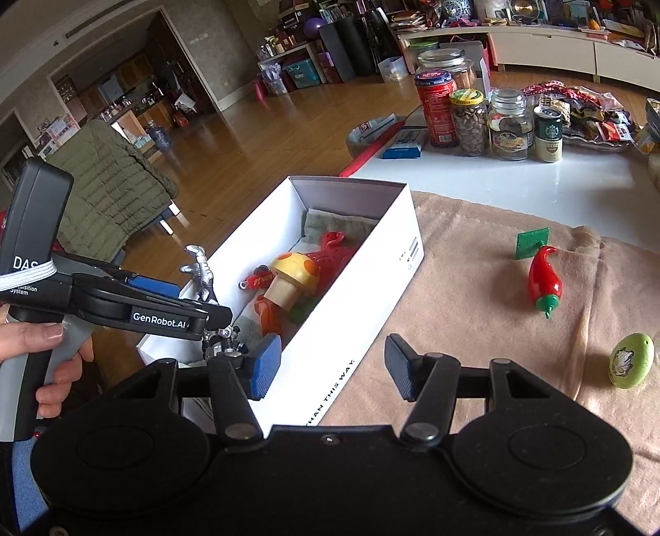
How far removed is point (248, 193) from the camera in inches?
60.00

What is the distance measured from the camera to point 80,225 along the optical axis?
1.050 metres

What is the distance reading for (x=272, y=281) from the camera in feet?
1.187

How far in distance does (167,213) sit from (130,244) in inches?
19.82

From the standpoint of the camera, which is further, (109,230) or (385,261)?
(109,230)

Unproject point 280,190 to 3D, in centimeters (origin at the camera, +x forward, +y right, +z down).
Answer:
(43.4, -7.6, -11.8)

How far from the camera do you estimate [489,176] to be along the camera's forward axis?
0.462 metres

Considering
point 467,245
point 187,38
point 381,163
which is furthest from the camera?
point 187,38

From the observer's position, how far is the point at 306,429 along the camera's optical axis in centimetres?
5.9

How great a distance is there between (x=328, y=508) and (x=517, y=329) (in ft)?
1.024

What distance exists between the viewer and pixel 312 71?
268.9 centimetres

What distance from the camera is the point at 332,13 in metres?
2.180

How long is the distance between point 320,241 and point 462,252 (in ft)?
0.669

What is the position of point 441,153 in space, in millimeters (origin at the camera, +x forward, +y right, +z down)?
(560, 216, -237)

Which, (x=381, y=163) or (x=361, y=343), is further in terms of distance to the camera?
(x=381, y=163)

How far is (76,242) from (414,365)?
1.514 meters

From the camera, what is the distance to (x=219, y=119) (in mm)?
3592

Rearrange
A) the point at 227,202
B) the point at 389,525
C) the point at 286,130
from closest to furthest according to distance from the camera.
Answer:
the point at 389,525 < the point at 227,202 < the point at 286,130

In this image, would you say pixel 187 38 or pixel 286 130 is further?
pixel 187 38

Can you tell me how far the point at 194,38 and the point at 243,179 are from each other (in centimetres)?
382.5

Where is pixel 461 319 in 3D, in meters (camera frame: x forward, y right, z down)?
(0.317, 0.141, 0.053)

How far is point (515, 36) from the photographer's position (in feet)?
4.145

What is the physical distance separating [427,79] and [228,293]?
50.2 cm
